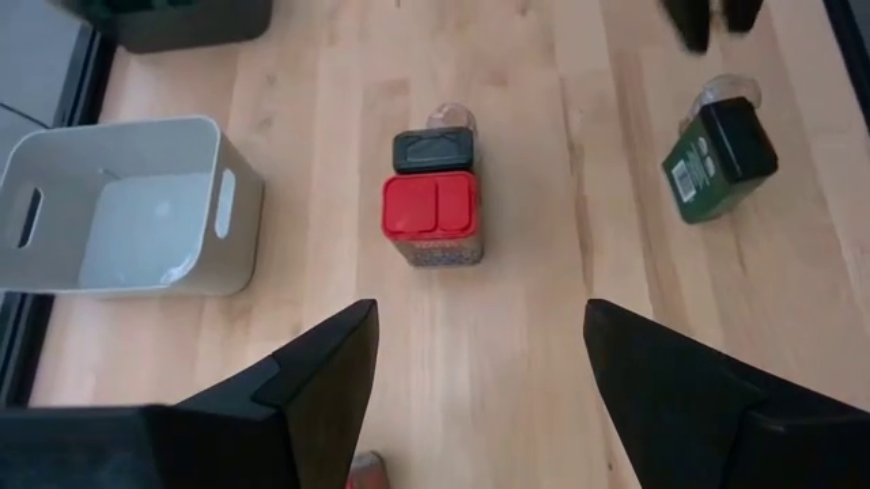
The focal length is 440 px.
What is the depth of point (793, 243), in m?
0.330
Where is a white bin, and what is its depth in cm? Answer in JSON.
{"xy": [131, 196], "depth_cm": 43.1}
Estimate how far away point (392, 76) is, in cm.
43.2
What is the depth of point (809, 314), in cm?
31.4
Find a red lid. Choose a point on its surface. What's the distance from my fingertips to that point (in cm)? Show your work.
Where the fingertips would meet: pixel (479, 325), depth ~ 11.0 cm
Red lid: pixel (430, 198), depth ~ 29.8 cm
Forward = object depth - fingertip depth = 29.8 - 11.0 = 18.8 cm
Right of the fingertips ~ -1.6 cm
Down from the fingertips ~ -5.3 cm
Distance = sqrt(forward**2 + right**2 + down**2) = sqrt(18.8**2 + (-1.6)**2 + (-5.3)**2) = 19.6 cm
